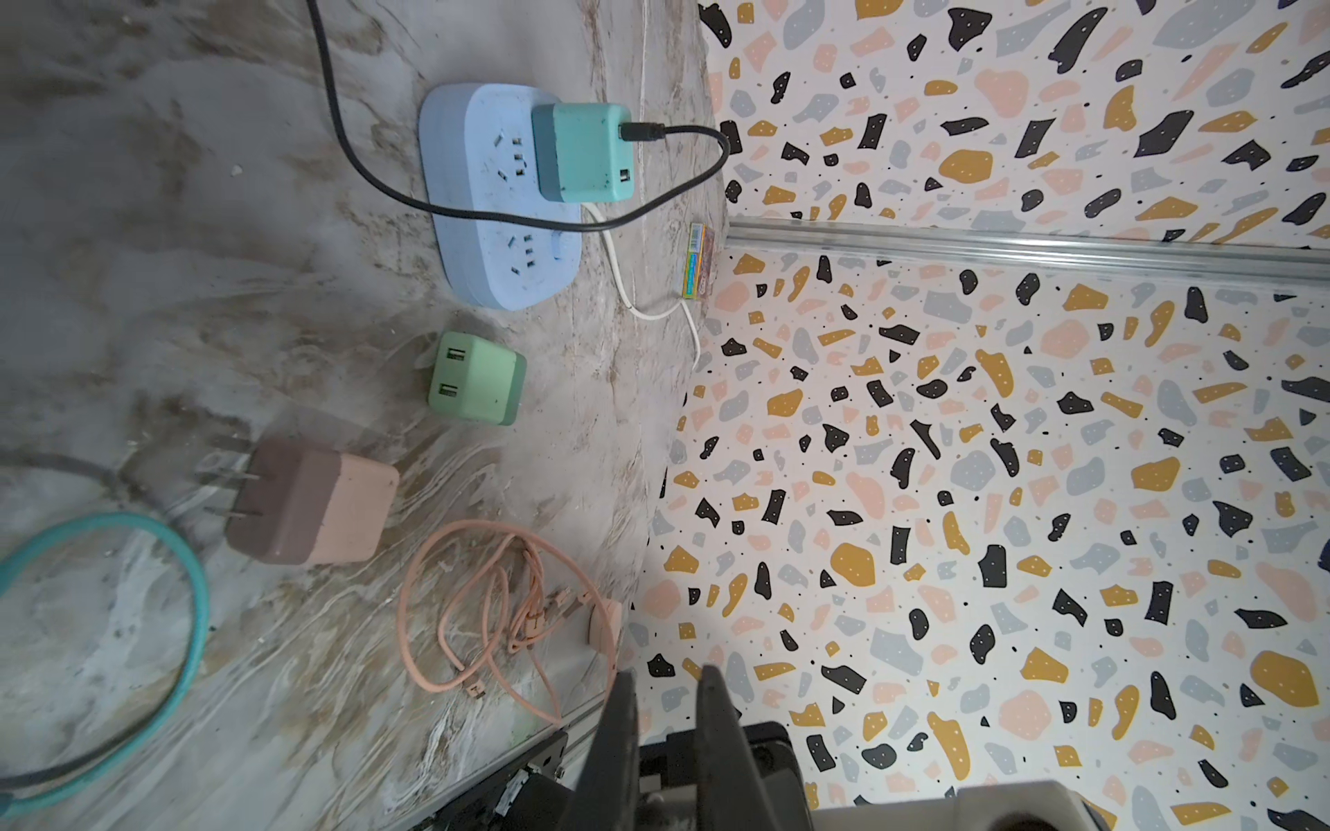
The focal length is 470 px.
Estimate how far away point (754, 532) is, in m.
0.730
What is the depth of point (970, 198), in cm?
67.2
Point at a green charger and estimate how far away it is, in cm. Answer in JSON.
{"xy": [474, 378], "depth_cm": 24.0}
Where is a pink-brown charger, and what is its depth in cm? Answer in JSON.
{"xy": [310, 503], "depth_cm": 16.9}
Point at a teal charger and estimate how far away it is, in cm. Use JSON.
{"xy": [584, 152], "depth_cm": 23.2}
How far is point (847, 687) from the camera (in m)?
0.662
